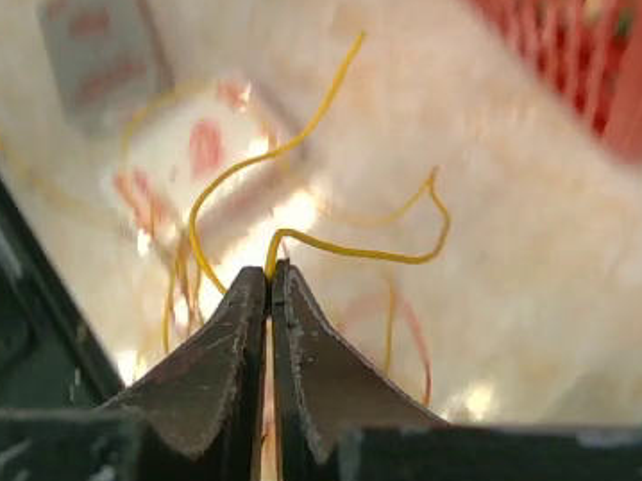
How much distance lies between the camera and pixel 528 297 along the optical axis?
0.363 metres

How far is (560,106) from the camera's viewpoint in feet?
1.264

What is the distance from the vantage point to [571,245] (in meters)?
0.364

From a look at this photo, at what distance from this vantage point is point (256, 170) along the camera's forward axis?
0.393m

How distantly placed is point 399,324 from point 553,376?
0.259ft

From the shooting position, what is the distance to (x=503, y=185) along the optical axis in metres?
0.382

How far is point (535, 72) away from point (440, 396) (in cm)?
17.5

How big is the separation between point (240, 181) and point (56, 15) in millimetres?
201

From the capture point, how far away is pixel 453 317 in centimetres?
37.0

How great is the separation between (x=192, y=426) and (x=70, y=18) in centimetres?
45.8

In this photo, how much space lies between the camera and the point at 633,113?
28.5 cm

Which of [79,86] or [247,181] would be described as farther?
[79,86]

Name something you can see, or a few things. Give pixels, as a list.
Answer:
- yellow wire (360, 253)

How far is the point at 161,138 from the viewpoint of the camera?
0.415 meters

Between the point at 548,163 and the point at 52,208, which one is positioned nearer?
the point at 548,163

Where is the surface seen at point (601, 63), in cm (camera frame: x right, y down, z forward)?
(11.0, -6.9, 27.3)

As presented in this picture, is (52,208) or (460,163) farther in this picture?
(52,208)

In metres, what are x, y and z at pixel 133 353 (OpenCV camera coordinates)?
(-0.110, 0.065, 0.411)
